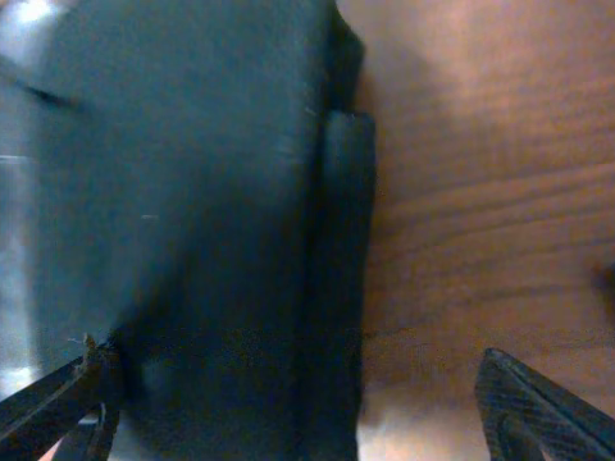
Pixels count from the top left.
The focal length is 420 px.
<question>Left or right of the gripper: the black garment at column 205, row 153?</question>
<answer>Left.</answer>
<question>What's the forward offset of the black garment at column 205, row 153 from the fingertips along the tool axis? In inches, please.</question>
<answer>About 1.7 inches.</answer>
